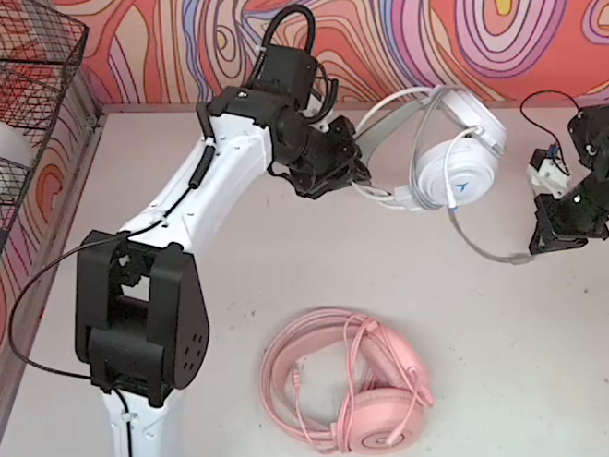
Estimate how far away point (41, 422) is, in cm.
87.0
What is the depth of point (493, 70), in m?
1.237
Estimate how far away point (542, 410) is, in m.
0.888
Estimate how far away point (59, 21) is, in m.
0.861
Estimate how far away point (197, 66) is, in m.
1.208
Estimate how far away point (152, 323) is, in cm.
52.9
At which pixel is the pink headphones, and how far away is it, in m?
(388, 404), 0.794 m
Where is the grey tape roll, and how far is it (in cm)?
(1, 141), 75.1 cm
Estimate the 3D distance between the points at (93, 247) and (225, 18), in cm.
69.0
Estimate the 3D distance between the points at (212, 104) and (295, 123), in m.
0.095
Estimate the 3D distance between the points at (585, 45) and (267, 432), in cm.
82.5
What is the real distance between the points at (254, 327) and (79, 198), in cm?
39.2
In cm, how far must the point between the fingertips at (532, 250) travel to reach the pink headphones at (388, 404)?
32.7
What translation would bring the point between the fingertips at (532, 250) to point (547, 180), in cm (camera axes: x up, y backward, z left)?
10.3, 3.5, -1.3
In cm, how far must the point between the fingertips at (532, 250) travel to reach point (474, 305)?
11.6
